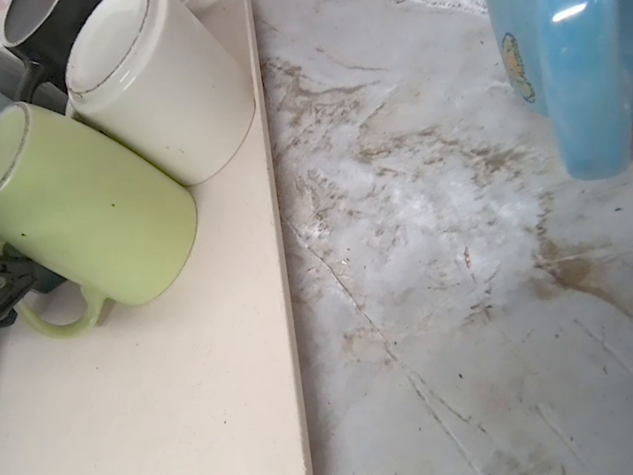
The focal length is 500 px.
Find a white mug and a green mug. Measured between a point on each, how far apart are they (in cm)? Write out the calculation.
White mug: pixel (161, 89), depth ≈ 27.1 cm
Green mug: pixel (62, 194), depth ≈ 25.7 cm
Gap across the image ≈ 7.3 cm
Depth gap = 27.1 - 25.7 = 1.4 cm
Distance = √(gap across the image² + depth gap²) = √(7.3² + 1.4²) = 7.4 cm
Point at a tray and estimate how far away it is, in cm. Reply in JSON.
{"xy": [141, 464], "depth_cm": 27.9}
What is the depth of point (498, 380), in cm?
19.8
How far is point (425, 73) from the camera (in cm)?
26.3
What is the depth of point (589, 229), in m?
0.197
